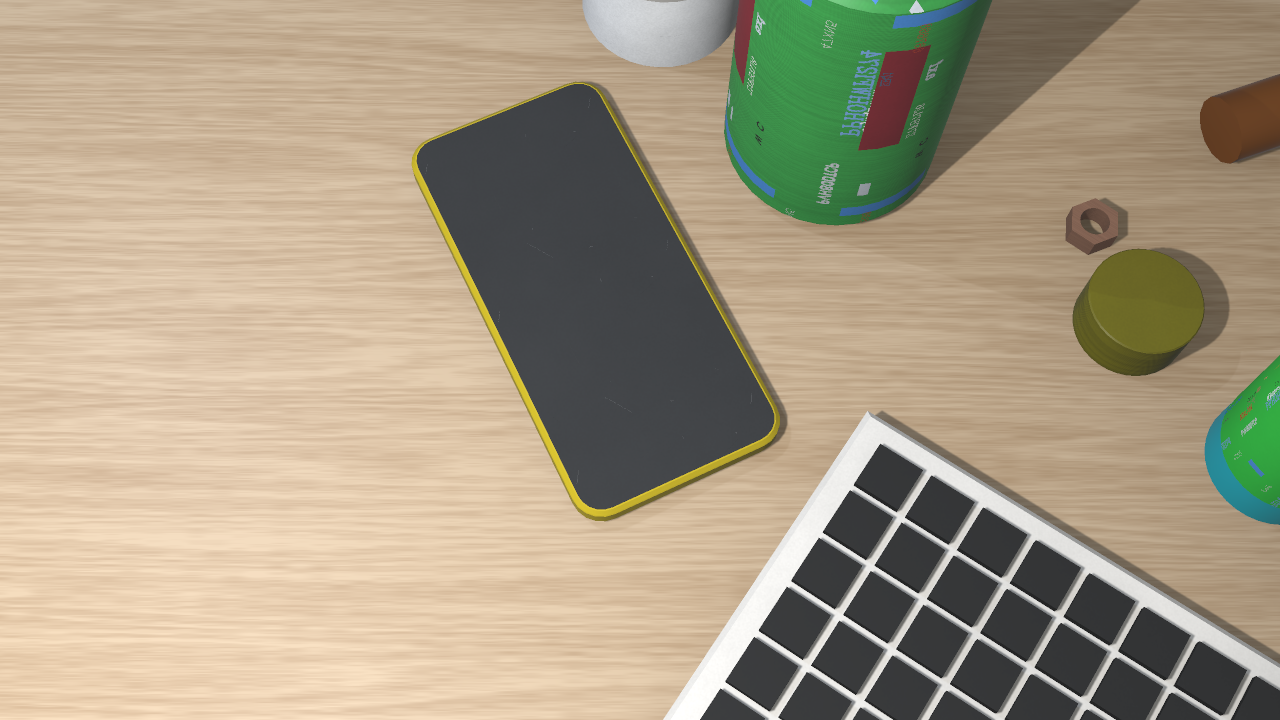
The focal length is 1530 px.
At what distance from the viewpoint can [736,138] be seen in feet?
1.731

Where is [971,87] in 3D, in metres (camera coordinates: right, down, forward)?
(0.123, -0.101, 0.566)

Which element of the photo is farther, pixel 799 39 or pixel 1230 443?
pixel 1230 443

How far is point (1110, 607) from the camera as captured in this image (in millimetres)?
473

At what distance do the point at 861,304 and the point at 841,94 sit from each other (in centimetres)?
9.4

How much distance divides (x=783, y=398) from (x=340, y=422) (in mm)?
149

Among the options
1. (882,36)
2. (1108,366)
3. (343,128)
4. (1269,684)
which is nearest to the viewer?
(882,36)

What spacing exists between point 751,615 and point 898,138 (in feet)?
0.517

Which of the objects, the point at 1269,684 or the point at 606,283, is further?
the point at 606,283

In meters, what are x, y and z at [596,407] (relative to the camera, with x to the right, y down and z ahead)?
(-0.014, 0.016, 0.506)

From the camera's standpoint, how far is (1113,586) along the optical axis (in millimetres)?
479

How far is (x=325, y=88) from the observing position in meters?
0.562

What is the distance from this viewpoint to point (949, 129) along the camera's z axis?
0.559 meters

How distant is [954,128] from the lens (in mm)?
559

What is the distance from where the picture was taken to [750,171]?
53.1 cm

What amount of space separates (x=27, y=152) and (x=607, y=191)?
0.688 feet

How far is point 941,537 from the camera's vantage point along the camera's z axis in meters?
0.481
